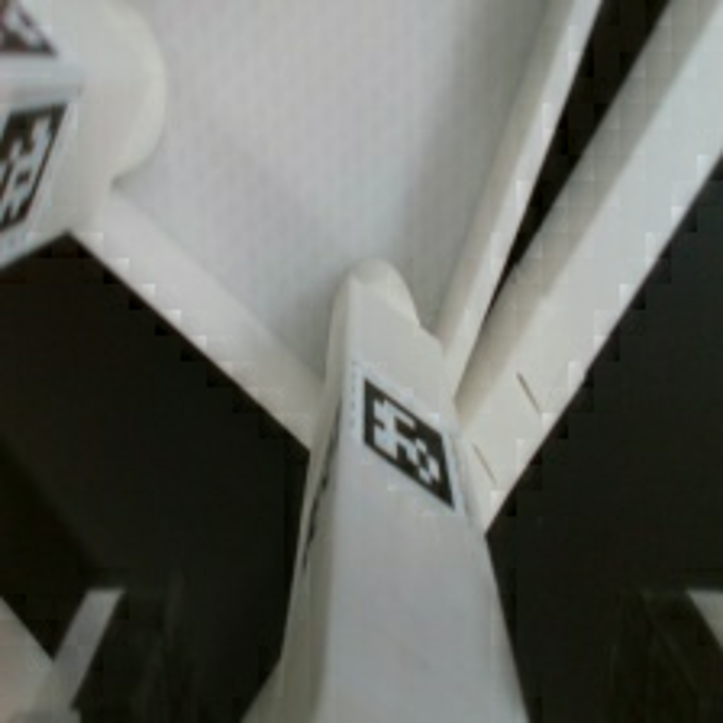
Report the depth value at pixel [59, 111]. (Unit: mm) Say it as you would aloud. one hundred eleven millimetres
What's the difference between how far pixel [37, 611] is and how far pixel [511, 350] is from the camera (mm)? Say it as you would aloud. forty-four millimetres
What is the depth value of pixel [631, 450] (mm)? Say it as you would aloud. two hundred four millimetres
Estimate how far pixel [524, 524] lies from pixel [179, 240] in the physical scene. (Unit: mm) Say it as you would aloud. one hundred forty-eight millimetres
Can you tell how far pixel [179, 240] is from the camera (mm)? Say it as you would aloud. one hundred eighty-four millimetres
